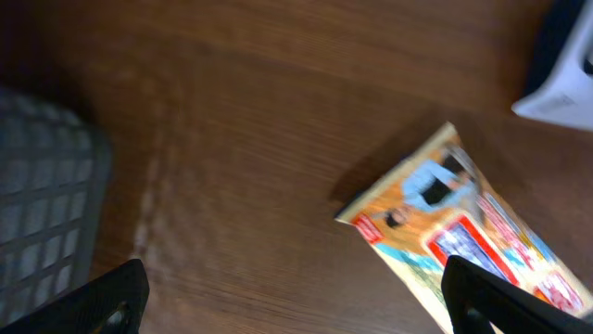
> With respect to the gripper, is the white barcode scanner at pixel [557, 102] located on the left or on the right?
right
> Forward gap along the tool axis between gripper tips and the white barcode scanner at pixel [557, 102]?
7.2 in
